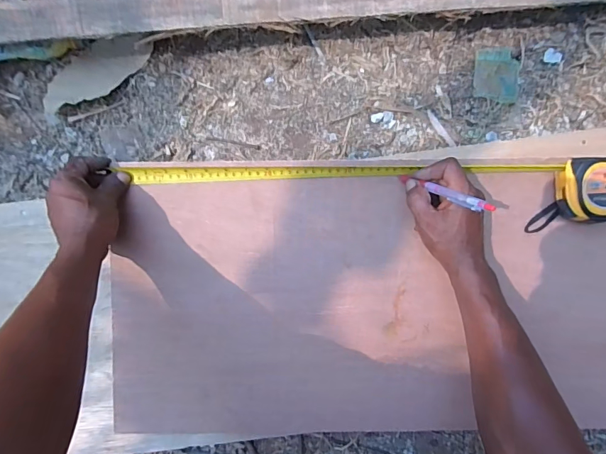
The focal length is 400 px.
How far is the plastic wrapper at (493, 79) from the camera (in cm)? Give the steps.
Opposite edges: (498, 47), (499, 103)
Real size parallel to the image plane ≈ 7.7 cm
Size in pixels = sqrt((499 - 498)^2 + (103 - 47)^2) = 56 px
Distance = focal length * real size / size in pixels = 400 * 7.7 / 56 = 55.0 cm
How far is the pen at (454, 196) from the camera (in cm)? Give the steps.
Opposite edges: (422, 184), (496, 209)
Real size parallel to the image plane ≈ 8.6 cm
Size in pixels = sqrt((496 - 422)^2 + (209 - 184)^2) = 78 px
Distance = focal length * real size / size in pixels = 400 * 8.6 / 78 = 44.1 cm
